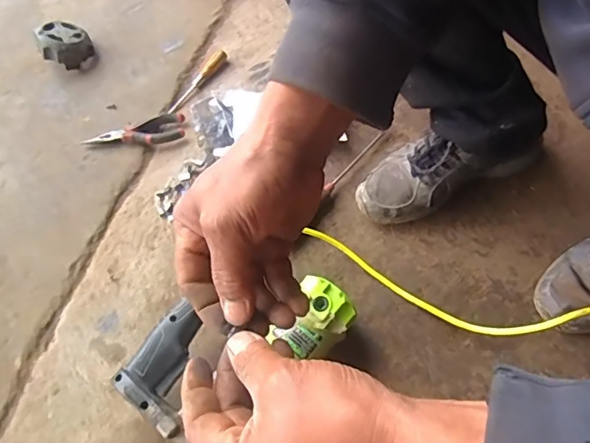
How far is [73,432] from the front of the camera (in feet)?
2.014

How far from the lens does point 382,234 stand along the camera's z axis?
682mm

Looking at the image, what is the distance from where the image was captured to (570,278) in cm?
57.1

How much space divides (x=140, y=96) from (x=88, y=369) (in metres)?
0.445

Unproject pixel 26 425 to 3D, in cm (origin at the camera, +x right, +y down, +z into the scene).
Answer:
(-31.8, 24.6, 61.9)

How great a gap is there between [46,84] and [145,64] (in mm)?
171

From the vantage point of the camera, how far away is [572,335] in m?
0.583

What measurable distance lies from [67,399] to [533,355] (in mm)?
584

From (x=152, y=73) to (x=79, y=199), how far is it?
26.7 cm

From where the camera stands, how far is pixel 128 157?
796 millimetres

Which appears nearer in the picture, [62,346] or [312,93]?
[312,93]

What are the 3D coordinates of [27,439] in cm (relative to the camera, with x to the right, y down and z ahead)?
(-31.3, 25.9, 61.2)

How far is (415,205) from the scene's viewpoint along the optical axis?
65.4cm

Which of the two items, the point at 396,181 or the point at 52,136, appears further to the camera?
the point at 52,136

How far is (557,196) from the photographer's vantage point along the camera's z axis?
68.7 cm

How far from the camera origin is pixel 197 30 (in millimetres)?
924

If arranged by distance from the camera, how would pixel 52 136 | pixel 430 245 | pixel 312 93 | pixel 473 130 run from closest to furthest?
pixel 312 93 < pixel 473 130 < pixel 430 245 < pixel 52 136

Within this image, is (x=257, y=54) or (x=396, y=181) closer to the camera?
(x=396, y=181)

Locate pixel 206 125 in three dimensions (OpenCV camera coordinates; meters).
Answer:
(-0.137, -0.153, 0.792)

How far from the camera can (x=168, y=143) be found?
802mm

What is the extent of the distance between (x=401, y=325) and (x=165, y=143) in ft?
1.538

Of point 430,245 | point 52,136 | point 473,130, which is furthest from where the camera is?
point 52,136

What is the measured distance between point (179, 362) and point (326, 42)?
411 millimetres
